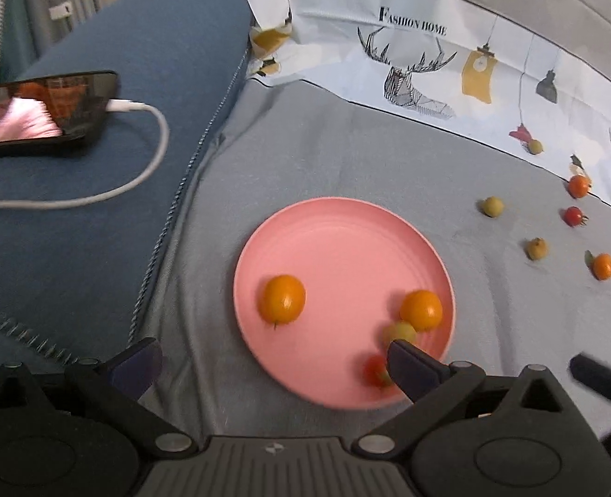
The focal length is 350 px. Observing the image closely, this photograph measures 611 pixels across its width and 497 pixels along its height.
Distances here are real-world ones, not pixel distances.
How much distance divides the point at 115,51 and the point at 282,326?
0.959 feet

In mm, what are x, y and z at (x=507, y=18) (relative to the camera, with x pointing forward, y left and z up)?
(449, -380, 419)

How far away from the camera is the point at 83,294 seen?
173 millimetres

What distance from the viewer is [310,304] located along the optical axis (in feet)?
0.99

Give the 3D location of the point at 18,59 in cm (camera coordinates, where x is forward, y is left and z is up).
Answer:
(44.0, 57.3, 39.7)

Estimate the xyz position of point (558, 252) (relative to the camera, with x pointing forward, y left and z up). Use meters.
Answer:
(0.387, -0.353, -0.002)

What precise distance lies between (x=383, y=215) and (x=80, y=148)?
0.906 ft

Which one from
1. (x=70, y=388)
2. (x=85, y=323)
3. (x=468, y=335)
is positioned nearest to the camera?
(x=70, y=388)

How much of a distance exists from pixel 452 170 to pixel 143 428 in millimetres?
469

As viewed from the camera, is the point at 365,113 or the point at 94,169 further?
the point at 365,113

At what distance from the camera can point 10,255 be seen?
0.14 meters

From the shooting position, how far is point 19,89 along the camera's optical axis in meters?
0.17

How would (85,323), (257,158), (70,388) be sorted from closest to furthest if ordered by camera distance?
1. (70,388)
2. (85,323)
3. (257,158)

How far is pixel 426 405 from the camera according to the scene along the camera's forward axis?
7.4cm

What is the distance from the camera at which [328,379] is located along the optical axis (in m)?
0.27

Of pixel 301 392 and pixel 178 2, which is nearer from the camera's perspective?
pixel 301 392

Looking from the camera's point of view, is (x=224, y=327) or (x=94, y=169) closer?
(x=94, y=169)

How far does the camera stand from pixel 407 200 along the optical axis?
0.40 meters

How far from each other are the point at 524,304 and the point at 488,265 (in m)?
0.06

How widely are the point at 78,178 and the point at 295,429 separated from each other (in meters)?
0.24

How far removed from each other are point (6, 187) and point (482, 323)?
41.6cm

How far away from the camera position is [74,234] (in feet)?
0.56

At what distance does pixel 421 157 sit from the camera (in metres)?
0.44
